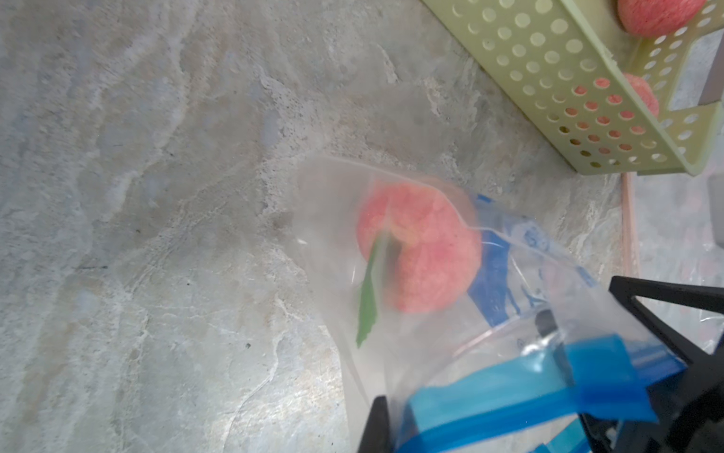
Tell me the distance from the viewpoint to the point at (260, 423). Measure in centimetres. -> 19.2 centimetres
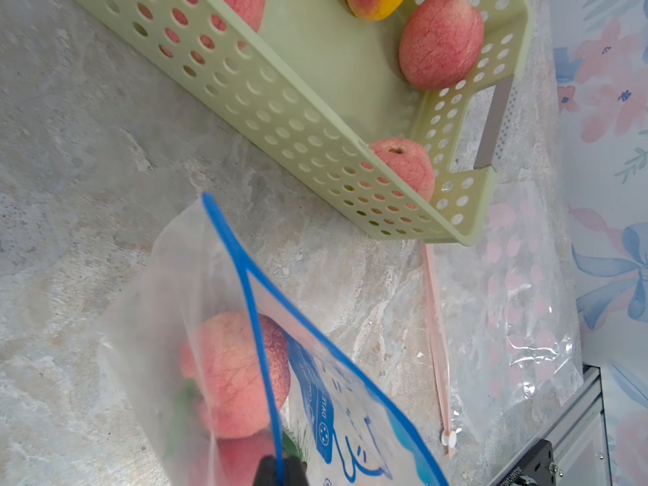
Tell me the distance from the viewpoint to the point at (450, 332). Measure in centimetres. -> 37.1 centimetres
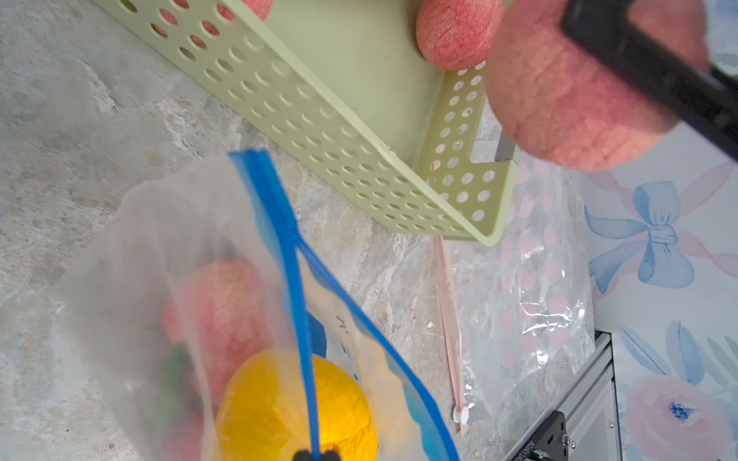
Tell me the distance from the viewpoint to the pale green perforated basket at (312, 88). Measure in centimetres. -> 17.2 centimetres
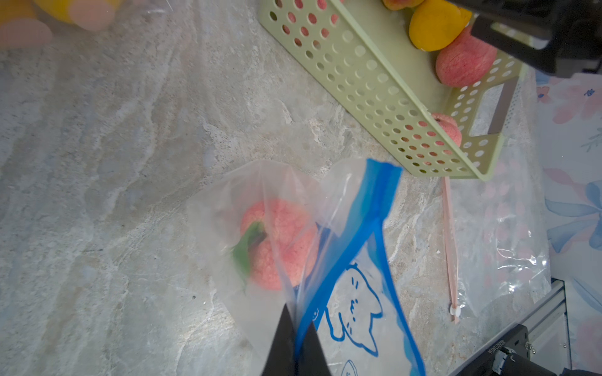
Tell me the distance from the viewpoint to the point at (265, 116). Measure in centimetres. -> 21.1 centimetres
